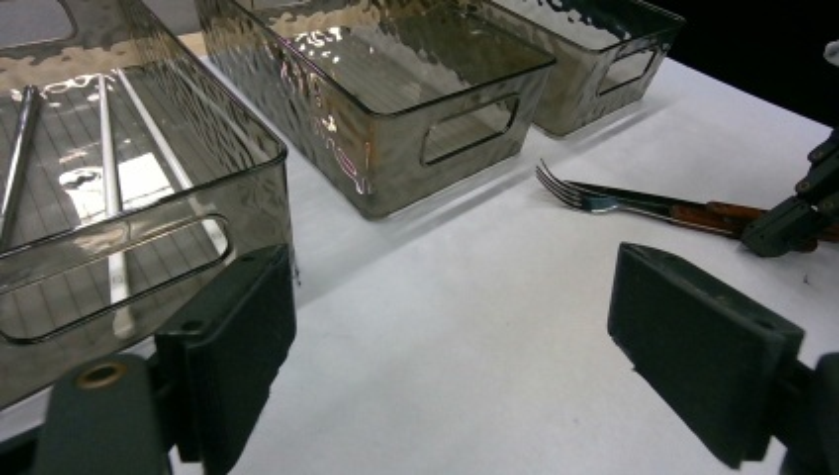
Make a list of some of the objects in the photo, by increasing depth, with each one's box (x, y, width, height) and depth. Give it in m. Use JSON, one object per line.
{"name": "white plastic stick", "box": [99, 75, 36, 263], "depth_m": 0.185}
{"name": "white plastic stick", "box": [117, 69, 111, 186], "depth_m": 0.237}
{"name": "clear gray plastic bin", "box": [0, 0, 291, 408], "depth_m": 0.268}
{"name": "metal fork", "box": [536, 160, 141, 62], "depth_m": 0.305}
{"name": "clear gray plastic bin", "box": [463, 0, 222, 137], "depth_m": 0.319}
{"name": "clear gray plastic bin", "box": [196, 0, 358, 218], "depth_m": 0.368}

